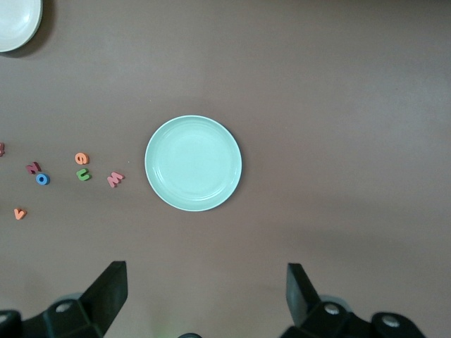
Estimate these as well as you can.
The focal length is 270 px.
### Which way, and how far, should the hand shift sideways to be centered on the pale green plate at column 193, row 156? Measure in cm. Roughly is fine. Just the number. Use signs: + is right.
-6

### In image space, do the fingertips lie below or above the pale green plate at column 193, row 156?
below

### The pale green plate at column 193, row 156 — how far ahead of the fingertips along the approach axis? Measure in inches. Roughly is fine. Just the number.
16

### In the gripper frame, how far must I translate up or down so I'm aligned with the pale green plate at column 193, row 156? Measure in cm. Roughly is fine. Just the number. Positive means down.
-4

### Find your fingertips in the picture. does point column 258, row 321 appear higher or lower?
lower

